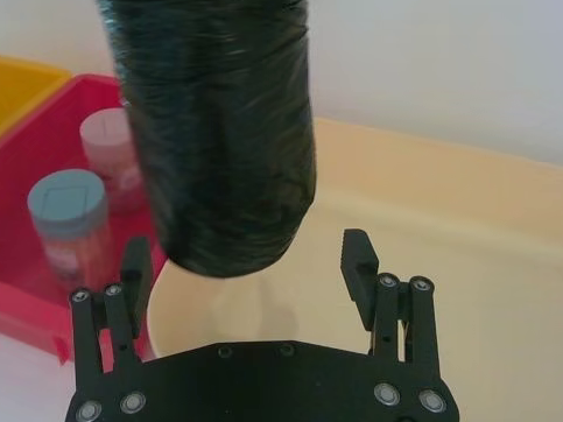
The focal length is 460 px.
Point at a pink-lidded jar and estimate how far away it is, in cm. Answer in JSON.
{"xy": [104, 131], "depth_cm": 35.6}
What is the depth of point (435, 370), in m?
0.118
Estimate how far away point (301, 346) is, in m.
0.113
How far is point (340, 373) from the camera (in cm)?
10.6
